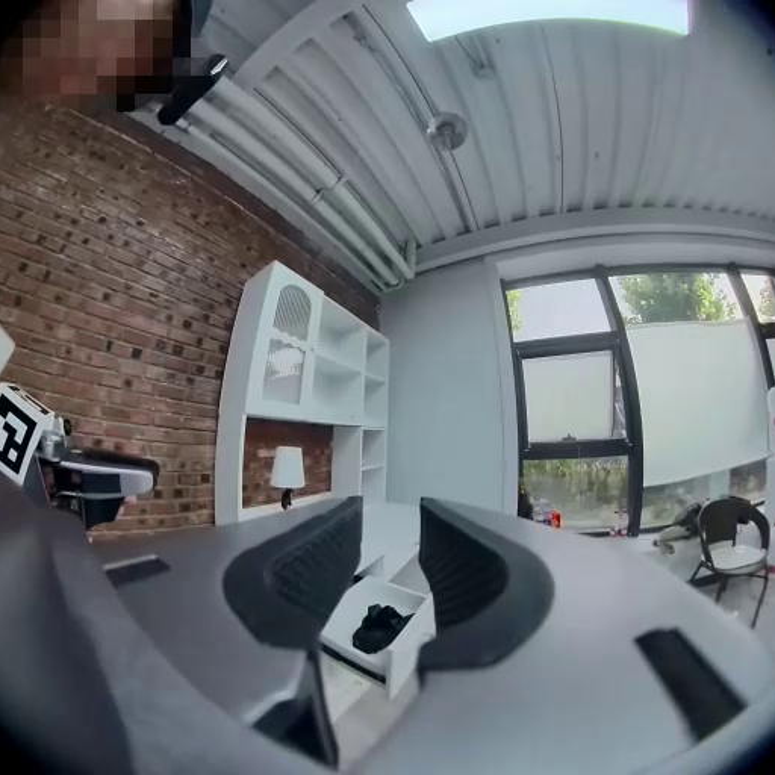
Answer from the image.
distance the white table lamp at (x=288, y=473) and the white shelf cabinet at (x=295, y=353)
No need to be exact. 53 cm
